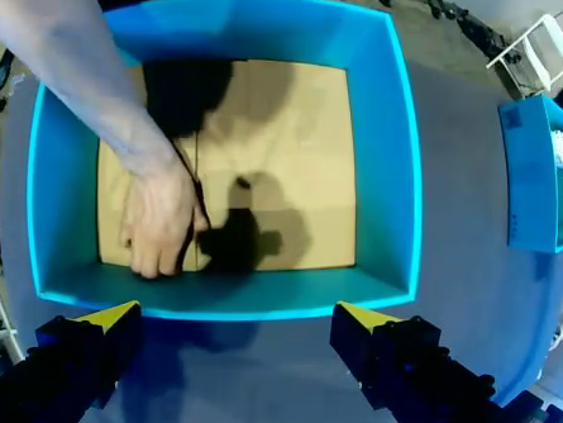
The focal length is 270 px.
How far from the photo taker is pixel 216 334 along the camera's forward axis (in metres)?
0.338

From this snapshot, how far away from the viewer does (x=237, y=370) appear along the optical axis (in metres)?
0.344

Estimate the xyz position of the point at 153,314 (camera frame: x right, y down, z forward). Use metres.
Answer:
(-0.103, 0.087, 0.192)

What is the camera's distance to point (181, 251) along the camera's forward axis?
28.5 cm

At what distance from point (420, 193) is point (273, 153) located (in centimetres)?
19.1

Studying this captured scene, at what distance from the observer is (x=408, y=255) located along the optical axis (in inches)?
9.31

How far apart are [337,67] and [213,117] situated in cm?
19.8

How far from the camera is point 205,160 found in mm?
328

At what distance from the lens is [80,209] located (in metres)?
0.262

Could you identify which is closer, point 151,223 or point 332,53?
point 151,223

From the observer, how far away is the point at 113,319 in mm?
75

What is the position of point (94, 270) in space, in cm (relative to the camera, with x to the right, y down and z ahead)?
(-22.5, 7.5, 26.4)

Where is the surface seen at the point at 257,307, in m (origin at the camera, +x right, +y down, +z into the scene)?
(-0.019, 0.081, 0.217)

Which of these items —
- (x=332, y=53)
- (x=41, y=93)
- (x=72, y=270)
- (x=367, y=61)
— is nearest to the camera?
(x=41, y=93)

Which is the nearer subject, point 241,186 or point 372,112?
point 372,112

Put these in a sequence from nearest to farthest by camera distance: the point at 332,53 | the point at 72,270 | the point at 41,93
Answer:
the point at 41,93, the point at 72,270, the point at 332,53

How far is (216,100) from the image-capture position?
327mm

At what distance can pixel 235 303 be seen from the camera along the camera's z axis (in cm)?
22.3

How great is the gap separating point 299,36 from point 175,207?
0.804ft

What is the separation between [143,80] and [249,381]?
47.1 cm

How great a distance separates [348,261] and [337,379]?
202 millimetres

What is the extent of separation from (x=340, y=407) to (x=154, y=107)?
0.567 metres

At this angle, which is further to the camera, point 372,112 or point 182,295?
point 372,112
